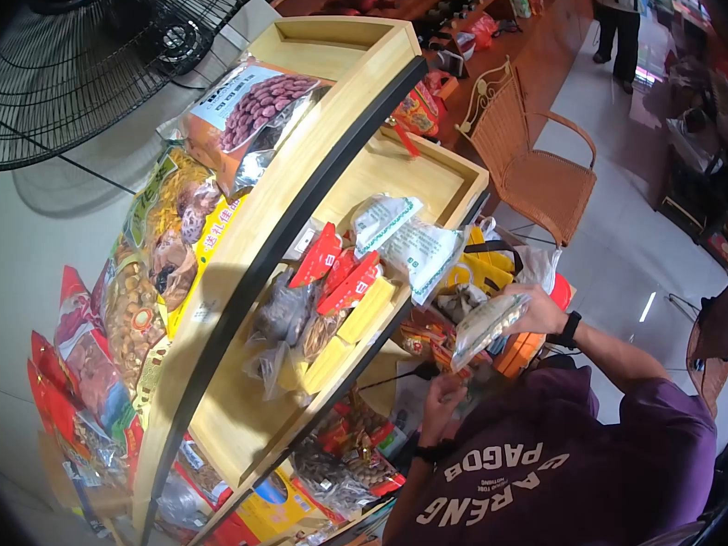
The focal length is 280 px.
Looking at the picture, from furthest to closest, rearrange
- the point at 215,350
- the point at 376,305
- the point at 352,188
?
1. the point at 352,188
2. the point at 376,305
3. the point at 215,350

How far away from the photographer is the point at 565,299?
63.0cm

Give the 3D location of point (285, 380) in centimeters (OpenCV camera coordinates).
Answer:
(-17.9, 24.4, 59.4)

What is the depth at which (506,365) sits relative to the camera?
0.71 metres

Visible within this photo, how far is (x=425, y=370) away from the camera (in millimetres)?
931

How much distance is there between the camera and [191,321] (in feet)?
1.00

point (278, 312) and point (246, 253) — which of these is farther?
point (278, 312)

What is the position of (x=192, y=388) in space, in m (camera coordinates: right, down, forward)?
(-0.274, 0.185, 0.365)

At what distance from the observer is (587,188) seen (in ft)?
3.22

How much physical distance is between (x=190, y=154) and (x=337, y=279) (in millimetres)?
329

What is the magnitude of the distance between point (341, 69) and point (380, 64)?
97mm

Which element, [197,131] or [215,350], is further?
[215,350]

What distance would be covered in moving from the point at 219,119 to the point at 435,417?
2.098 ft

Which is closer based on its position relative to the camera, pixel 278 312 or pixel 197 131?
pixel 197 131

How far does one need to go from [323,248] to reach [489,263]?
42.1cm

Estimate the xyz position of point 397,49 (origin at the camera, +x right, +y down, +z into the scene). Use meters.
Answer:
(0.040, -0.276, 0.269)

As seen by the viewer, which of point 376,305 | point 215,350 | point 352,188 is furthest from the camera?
point 352,188

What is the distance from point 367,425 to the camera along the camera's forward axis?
93.2 cm

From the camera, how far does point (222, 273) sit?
300mm

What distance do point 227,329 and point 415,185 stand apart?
0.53m

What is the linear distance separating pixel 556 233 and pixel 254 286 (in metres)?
1.07

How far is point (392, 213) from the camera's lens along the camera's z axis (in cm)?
50.7

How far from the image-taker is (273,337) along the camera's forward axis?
636 mm
